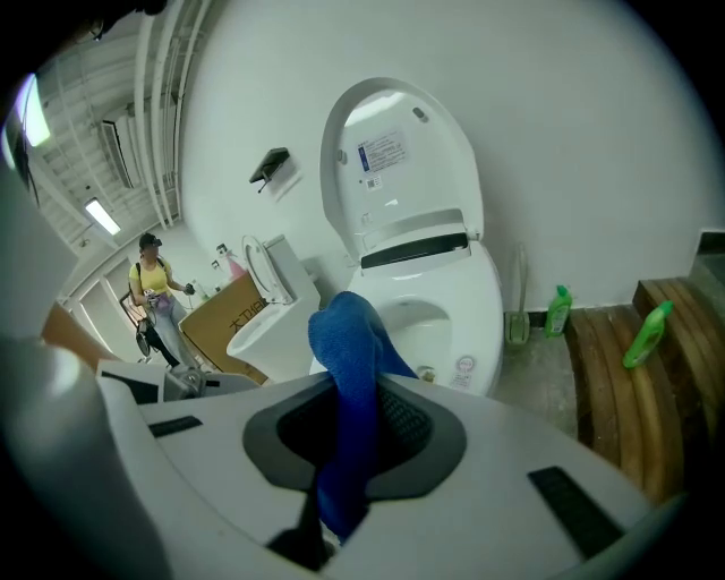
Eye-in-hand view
Prompt: Could you tell me how far apart the surface at (416,320) and the surface at (355,307) really are?
(A) 92.2cm
(B) 42.1cm
Response: (B)

Prompt: closer to camera: the surface at (429,168) or the surface at (355,307)?
(A) the surface at (429,168)
(B) the surface at (355,307)
Response: (B)

Prompt: Could you estimate how far the surface at (414,314) is from the camera?
(A) 47.5cm
(B) 84.2cm
(C) 149.2cm
Response: (A)

Prompt: So how far away from us is the surface at (426,188) in this picture?
(A) 11.1cm
(B) 21.2cm
(C) 77.7cm
(D) 40.6cm
Response: (D)

Prompt: Based on this photo, what's the distance between the surface at (414,314) and the surface at (429,168)?
(A) 40.3cm
(B) 22.8cm
Response: (A)

